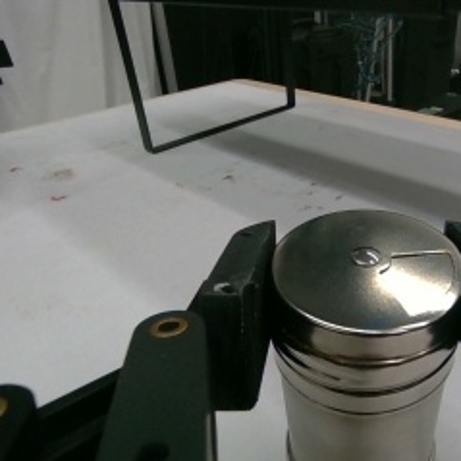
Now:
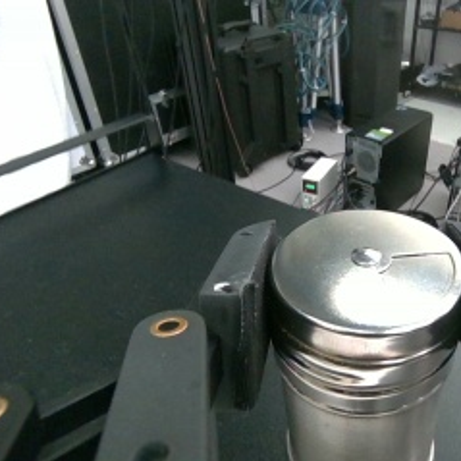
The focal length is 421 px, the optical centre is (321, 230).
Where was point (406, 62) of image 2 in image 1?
[456, 70]
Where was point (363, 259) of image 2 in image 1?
moved
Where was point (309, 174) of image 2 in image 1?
hidden
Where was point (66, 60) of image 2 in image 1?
[156, 43]
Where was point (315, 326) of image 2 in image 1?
moved
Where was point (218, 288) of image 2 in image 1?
on the gripper
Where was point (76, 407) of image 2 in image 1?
on the gripper
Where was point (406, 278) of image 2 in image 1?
moved
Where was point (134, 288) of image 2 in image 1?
out of view
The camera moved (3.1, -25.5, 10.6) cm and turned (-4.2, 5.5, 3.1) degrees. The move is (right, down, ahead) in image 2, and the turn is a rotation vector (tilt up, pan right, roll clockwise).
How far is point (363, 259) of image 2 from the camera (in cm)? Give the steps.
Same point in image 1: it moved, so can't triangulate
Depth by eye ≈ 8.0 cm
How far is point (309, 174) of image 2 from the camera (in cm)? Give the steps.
Same point in image 1: hidden, so can't triangulate
Depth by eye ≈ 173.4 cm
